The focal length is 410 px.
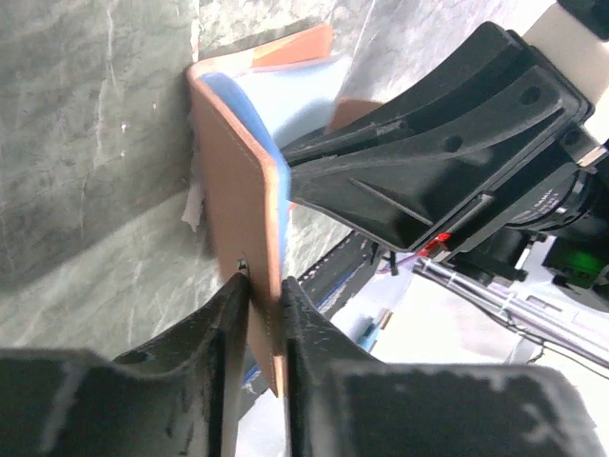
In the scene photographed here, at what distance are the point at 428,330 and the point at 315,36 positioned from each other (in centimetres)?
94.2

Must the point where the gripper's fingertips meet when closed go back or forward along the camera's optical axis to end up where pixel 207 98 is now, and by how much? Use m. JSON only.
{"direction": "back", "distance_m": 0.020}

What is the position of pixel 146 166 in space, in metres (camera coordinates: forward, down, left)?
(0.146, -0.023, 0.058)

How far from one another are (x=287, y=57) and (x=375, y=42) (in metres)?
0.095

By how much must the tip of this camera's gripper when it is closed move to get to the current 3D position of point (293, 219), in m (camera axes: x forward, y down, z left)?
(0.124, -0.024, -0.007)

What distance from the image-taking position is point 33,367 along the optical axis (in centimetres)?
3.2

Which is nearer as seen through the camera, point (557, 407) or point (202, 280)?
point (557, 407)

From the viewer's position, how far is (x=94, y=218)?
13.6 cm

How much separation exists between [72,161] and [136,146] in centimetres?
2.3

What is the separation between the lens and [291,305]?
0.109 m

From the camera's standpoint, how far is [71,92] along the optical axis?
0.111 m

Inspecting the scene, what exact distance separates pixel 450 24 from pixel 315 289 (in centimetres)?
26.5

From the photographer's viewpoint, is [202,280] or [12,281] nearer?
[12,281]

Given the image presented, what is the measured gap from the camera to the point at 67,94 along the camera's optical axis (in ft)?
0.361

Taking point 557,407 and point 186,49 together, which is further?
point 186,49

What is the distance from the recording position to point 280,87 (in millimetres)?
187

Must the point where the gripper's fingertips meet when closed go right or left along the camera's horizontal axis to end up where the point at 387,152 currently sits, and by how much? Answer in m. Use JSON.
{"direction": "right", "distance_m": 0.051}

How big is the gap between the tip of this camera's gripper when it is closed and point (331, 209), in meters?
0.070

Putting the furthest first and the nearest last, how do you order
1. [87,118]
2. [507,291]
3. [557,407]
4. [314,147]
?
[507,291]
[314,147]
[87,118]
[557,407]

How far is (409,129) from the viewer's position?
20.0cm

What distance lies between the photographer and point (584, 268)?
10.52 inches

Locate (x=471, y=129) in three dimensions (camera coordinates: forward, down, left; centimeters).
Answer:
(17.0, -4.0, -6.7)

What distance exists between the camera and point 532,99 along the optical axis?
0.540 feet

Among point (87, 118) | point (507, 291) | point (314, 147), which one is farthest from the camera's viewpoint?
point (507, 291)

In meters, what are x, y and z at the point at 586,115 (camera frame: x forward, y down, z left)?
(0.171, -0.046, -0.114)

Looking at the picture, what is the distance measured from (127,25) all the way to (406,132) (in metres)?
0.131

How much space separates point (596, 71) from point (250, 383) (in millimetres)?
293
